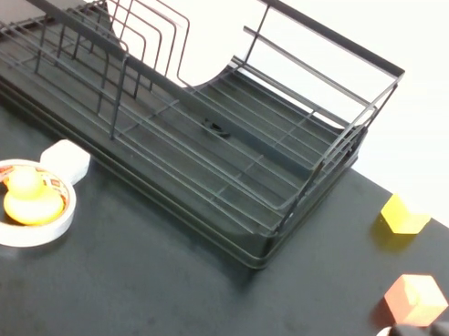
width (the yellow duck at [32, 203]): 5.3 cm
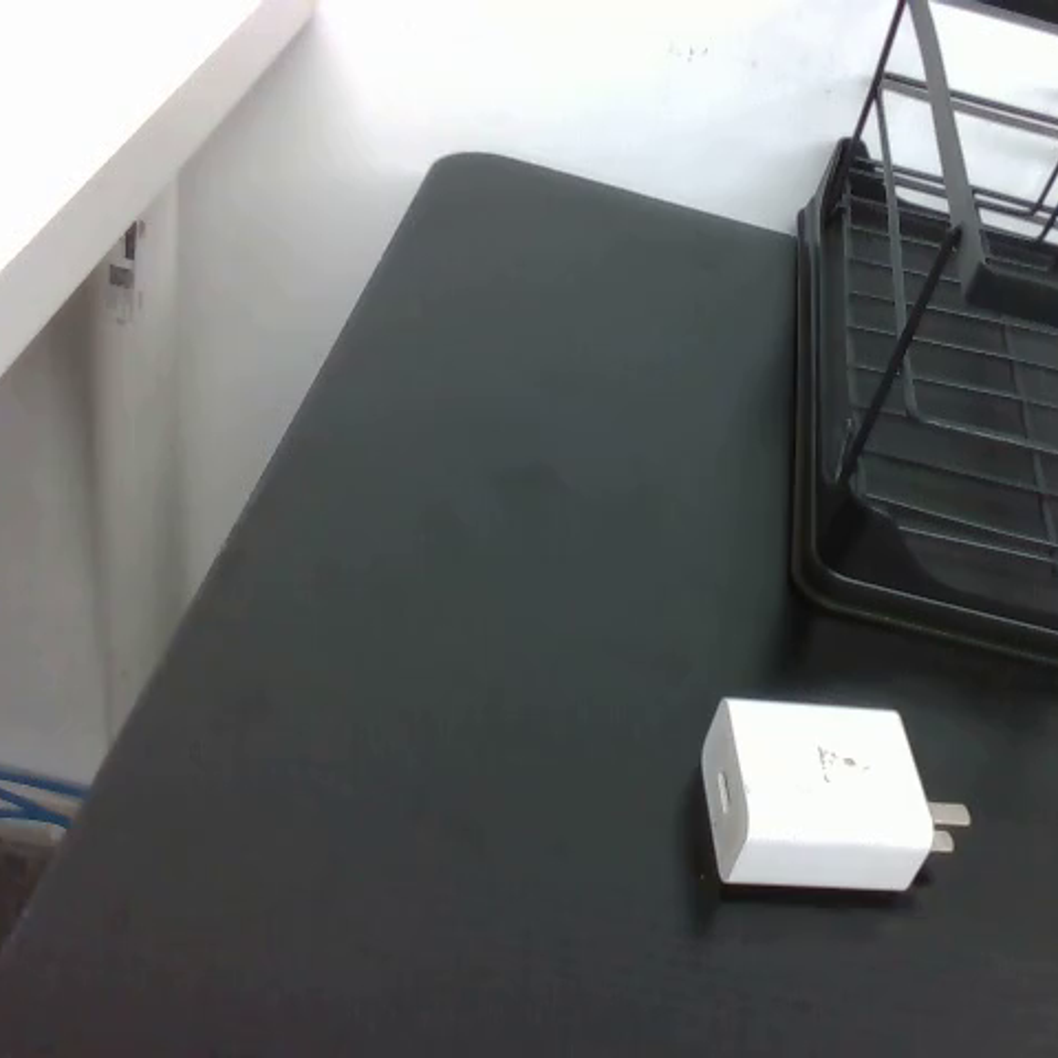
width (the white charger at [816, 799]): 6.0 cm
